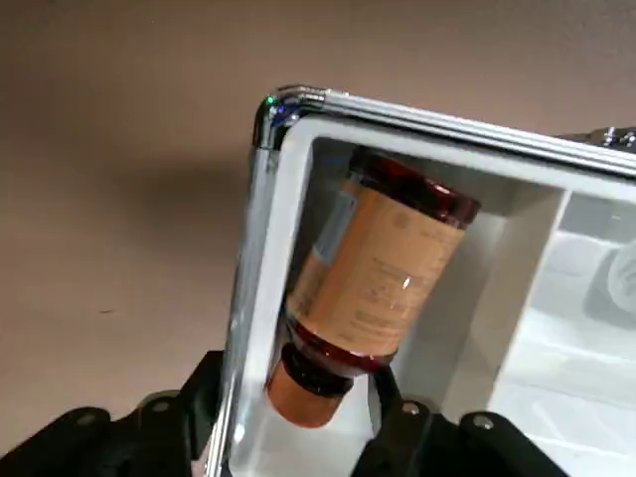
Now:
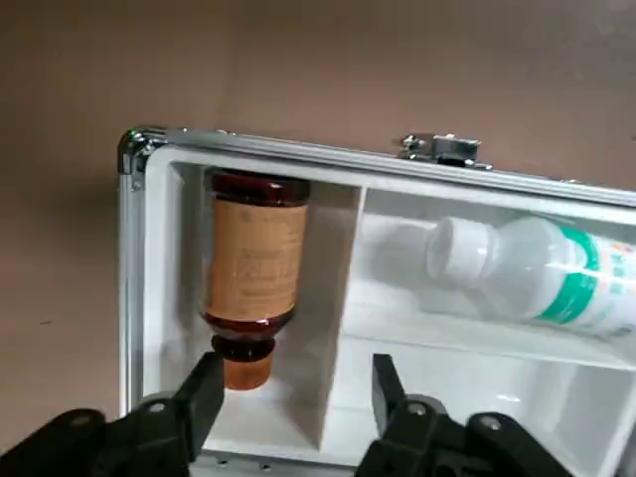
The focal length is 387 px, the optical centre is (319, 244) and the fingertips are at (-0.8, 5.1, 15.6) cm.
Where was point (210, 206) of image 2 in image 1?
[352, 193]
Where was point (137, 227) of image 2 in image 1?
[265, 217]
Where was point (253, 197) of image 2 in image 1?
[417, 199]
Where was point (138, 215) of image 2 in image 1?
[268, 202]
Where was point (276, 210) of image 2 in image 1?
[438, 225]
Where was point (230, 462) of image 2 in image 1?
out of view
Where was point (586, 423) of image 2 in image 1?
out of view
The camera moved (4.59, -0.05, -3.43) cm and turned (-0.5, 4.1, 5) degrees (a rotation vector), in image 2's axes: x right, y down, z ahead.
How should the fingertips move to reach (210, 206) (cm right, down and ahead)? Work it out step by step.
Same point in image 1: (352, 193)
Lens distortion: small
Corrected for the turn = (352, 193) rotated by (0.5, -4.1, -5) degrees = (320, 188)
Disparity in x = 320 − 210 = 110 px
Pixels from centre = 320 − 319 = 1 px
Depth = (focal length × move right − pixels from centre × move ahead) / disparity = (387 × 4.59 − 1 × (-3.43)) / 110 = (1776.33 − (-3.43)) / 110 = 1779.76 / 110 = 16.2 cm
Right of the camera = (x − centre x) × depth / focal length = (210 − 319) × 16.2 / 387 = -4.6 cm
Down from the camera = (y − centre y) × depth / focal length = (206 − 244) × 16.2 / 387 = -1.6 cm
From the fingertips = (right, down, depth) − fingertips = (-4.6, -1.6, 16.2) − (-0.8, 5.1, 15.6) = (-3.8, -6.7, 0.6) cm
Between the fingers? no
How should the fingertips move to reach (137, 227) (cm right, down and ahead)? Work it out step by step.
Same point in image 1: (265, 217)
Lens distortion: small
Corrected for the turn = (265, 217) rotated by (0.5, -4.1, -5) degrees = (234, 219)
Disparity in x = 234 − 137 = 97 px
Pixels from centre = 234 − 319 = -85 px
Depth = (focal length × move right − pixels from centre × move ahead) / disparity = (387 × 4.59 − (-85) × (-3.43)) / 97 = (1776.33 − 291.55) / 97 = 1484.78 / 97 = 15.3 cm
Right of the camera = (x − centre x) × depth / focal length = (137 − 319) × 15.3 / 387 = -7.2 cm
Down from the camera = (y − centre y) × depth / focal length = (227 − 244) × 15.3 / 387 = -0.7 cm
From the fingertips = (right, down, depth) − fingertips = (-7.2, -0.7, 15.3) − (-0.8, 5.1, 15.6) = (-6.4, -5.8, -0.3) cm
Between the fingers? no
